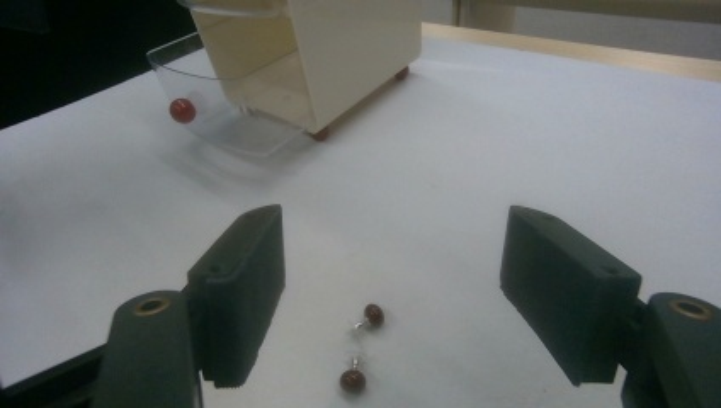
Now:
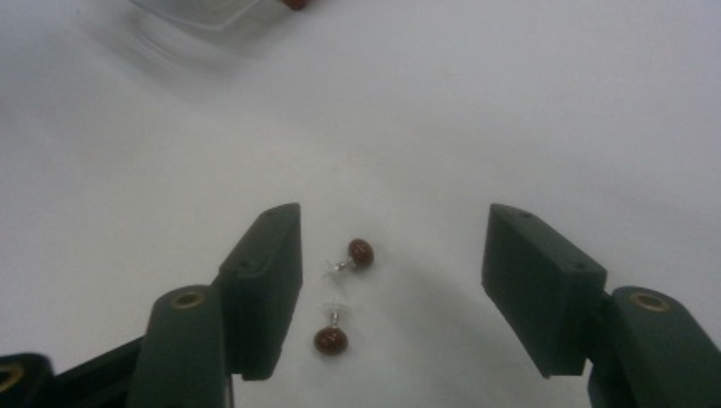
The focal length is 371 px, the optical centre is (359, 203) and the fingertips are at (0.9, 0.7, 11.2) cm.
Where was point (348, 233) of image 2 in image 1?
[364, 301]
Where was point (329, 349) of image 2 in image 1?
[352, 388]
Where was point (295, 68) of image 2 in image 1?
[318, 182]
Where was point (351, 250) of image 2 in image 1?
[366, 313]
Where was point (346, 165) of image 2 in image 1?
[360, 251]
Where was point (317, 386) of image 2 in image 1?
out of view
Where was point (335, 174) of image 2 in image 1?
[352, 257]
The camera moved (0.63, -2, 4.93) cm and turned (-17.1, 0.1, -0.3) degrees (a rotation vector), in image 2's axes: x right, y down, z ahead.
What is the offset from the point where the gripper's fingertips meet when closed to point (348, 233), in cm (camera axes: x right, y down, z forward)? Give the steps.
Same point in image 1: (364, 301)
Lens distortion: small
Corrected for the turn = (364, 301) rotated by (17.1, -0.1, 0.3) degrees = (363, 188)
Parallax in y = 188 - 233 = -45 px
Pixels from centre = 188 - 203 = -15 px
Depth = (focal length · move down - pixels from centre · move ahead) / parallax = (371 · (-2) - (-15) · 4.93) / (-45) = (-742 - (-73.95)) / (-45) = -668.05 / (-45) = 14.8 cm
Right of the camera = (x - centre x) · depth / focal length = (348 - 359) · 14.8 / 371 = -0.4 cm
Down from the camera = (y - centre y) · depth / focal length = (233 - 203) · 14.8 / 371 = 1.2 cm
From the fingertips = (right, down, depth) - fingertips = (-0.4, 1.2, 14.8) - (0.9, 0.7, 11.2) = (-1.3, 0.5, 3.6) cm
Between the fingers? no
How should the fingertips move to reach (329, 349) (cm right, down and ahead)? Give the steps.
Same point in image 1: (352, 388)
Lens distortion: small
Corrected for the turn = (352, 388) rotated by (17.1, -0.1, 0.3) degrees = (351, 264)
Parallax in y = 264 - 349 = -85 px
Pixels from centre = 264 - 203 = 61 px
Depth = (focal length · move down - pixels from centre · move ahead) / parallax = (371 · (-2) - 61 · 4.93) / (-85) = (-742 - 300.73) / (-85) = -1042.73 / (-85) = 12.3 cm
Right of the camera = (x - centre x) · depth / focal length = (329 - 359) · 12.3 / 371 = -1.0 cm
Down from the camera = (y - centre y) · depth / focal length = (349 - 203) · 12.3 / 371 = 4.8 cm
From the fingertips = (right, down, depth) - fingertips = (-1.0, 4.8, 12.3) - (0.9, 0.7, 11.2) = (-1.9, 4.1, 1.1) cm
Between the fingers? no
